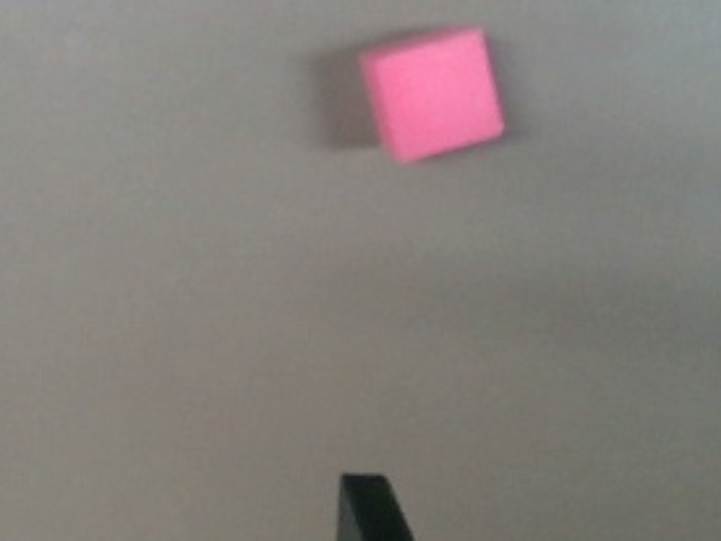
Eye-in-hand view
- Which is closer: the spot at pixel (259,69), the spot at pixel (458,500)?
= spot at pixel (259,69)
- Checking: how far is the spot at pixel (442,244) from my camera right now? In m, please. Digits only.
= 0.644
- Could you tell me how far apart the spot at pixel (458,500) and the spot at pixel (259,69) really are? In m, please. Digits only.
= 0.307
